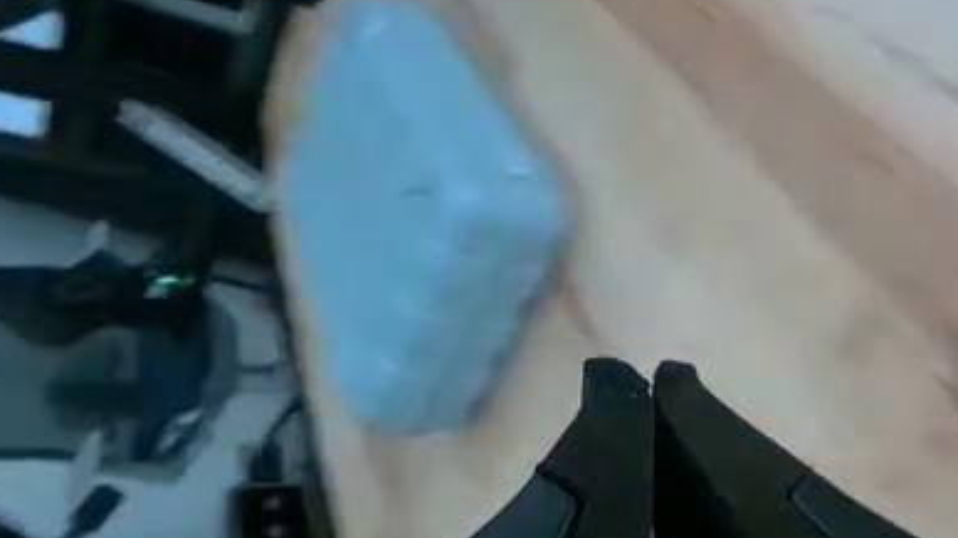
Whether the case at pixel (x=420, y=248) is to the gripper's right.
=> no
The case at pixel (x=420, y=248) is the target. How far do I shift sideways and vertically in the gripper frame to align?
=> 6.6 centimeters left, then 3.4 centimeters down
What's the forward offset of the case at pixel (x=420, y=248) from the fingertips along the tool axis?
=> 16.5 centimeters
